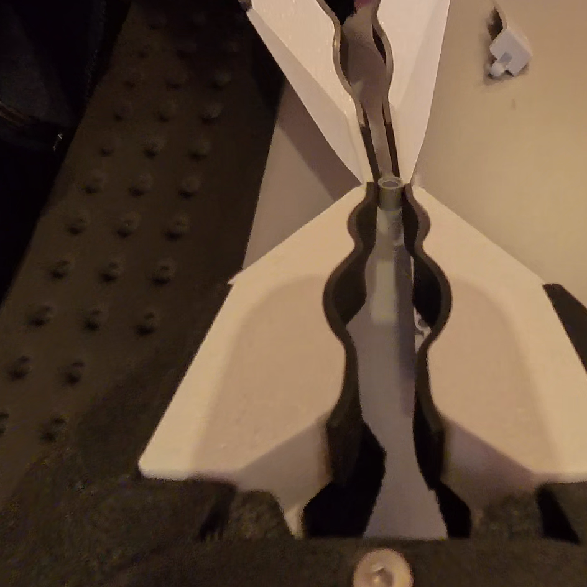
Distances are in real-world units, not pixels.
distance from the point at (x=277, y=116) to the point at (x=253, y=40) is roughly 0.044 m
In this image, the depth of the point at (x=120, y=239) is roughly 0.243 m.
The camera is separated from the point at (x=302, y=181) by 0.255 m.
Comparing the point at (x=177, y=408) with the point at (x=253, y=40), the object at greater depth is the point at (x=253, y=40).
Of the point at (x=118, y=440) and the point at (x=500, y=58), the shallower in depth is the point at (x=118, y=440).
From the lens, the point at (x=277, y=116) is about 0.272 m away.
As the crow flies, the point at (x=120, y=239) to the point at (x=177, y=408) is 0.181 m.
